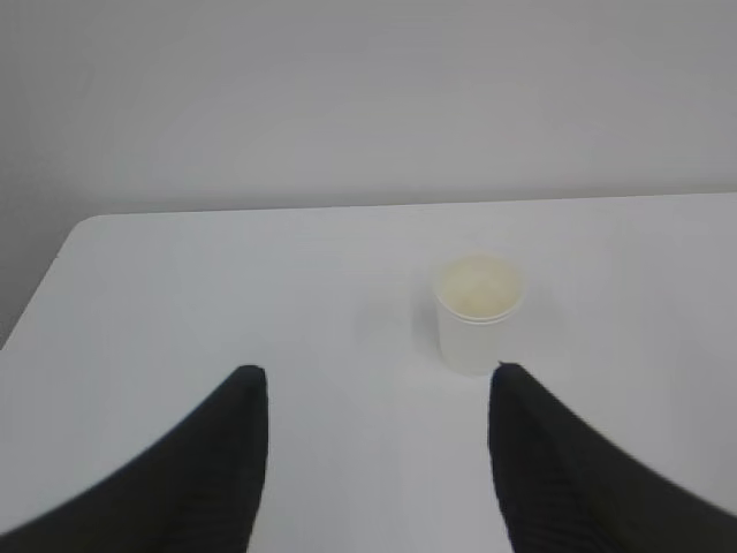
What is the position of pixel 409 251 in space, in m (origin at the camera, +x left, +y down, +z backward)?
(-0.042, -0.006, -0.586)

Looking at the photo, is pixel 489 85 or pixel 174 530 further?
pixel 489 85

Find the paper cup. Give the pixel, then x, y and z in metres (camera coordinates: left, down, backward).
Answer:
[476,311], at (-0.084, 0.042, -0.444)

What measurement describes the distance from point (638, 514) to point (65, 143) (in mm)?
688

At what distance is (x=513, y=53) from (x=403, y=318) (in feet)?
0.905

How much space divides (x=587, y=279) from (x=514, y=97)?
0.198m

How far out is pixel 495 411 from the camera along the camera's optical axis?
4.37 inches

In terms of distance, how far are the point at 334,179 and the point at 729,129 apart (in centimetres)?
43.0

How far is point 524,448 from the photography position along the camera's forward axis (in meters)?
0.098

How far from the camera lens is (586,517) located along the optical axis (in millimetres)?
76

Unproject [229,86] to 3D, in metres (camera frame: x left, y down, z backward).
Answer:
(0.141, -0.173, -0.577)

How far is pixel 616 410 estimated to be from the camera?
1.456ft

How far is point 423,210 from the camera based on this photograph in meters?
0.634

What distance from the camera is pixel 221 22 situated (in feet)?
1.734

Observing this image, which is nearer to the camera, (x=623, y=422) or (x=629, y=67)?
(x=623, y=422)

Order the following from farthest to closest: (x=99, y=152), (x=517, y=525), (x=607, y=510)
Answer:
1. (x=99, y=152)
2. (x=517, y=525)
3. (x=607, y=510)

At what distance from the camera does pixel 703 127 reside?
60.8 cm

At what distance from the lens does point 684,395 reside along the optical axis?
1.479ft
